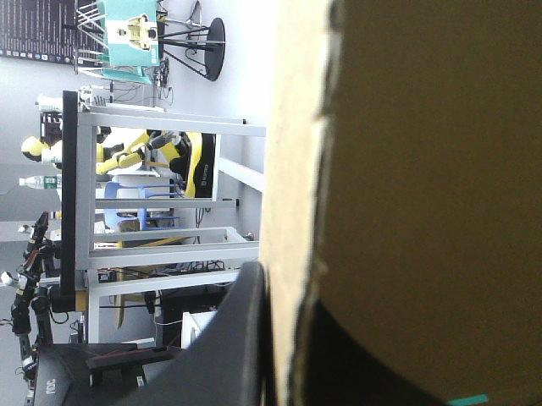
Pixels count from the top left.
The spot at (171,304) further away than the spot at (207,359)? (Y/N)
Y

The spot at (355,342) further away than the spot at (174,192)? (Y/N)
N

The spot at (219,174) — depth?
3.08 metres

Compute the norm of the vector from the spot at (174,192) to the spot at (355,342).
3.56 metres

